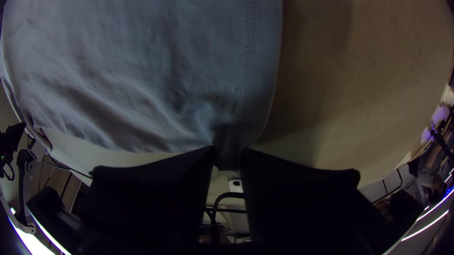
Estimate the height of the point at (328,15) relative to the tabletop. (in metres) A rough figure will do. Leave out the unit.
0.00

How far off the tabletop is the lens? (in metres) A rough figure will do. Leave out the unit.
0.07

